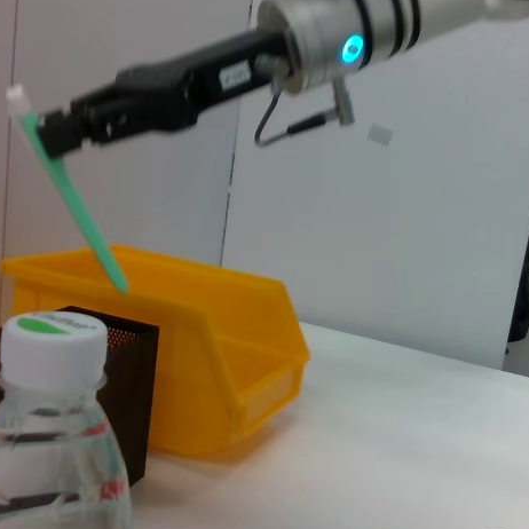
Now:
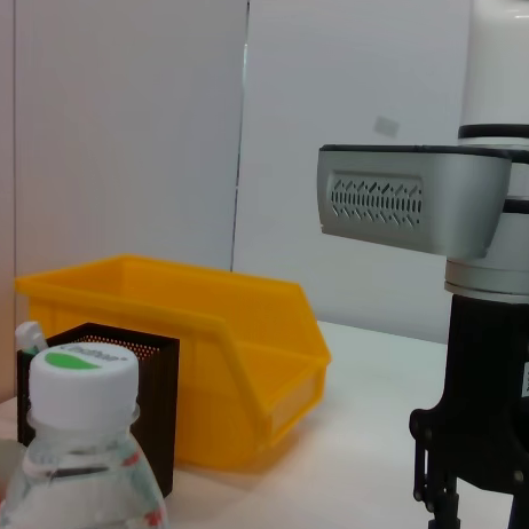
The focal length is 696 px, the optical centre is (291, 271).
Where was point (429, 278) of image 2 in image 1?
[419, 288]
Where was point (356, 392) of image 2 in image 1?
[334, 392]
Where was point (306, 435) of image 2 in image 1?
[281, 431]
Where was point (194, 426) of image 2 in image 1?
[169, 414]
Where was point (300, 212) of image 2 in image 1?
[291, 214]
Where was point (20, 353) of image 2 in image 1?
[0, 330]
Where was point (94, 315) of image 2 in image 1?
[77, 299]
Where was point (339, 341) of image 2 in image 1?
[322, 343]
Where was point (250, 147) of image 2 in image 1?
[245, 147]
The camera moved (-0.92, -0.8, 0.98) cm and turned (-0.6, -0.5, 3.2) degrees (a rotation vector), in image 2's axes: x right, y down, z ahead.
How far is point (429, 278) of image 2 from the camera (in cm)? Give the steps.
Match in image 1: (419, 288)
Lens distortion: small
Corrected for the turn = (419, 288) rotated by (0.6, 0.5, -3.2) degrees = (426, 273)
Disparity in y = 273 - 278 = -5 px, too small to triangulate
Estimated depth: about 90.7 cm
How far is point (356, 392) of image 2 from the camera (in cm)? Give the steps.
Match in image 1: (334, 392)
Lens distortion: small
Corrected for the turn = (334, 392) rotated by (0.6, 0.5, -3.2) degrees = (346, 382)
Disparity in x = 346 - 356 = -10 px
Pixels from centre = 346 - 291 = 55 px
Depth = (focal length * move right - pixels from centre * move ahead) / disparity = (696 * (-0.92) - 55 * 0.98) / (-10) = (-640.32 - 53.9) / (-10) = -694.22 / (-10) = 69.4 cm
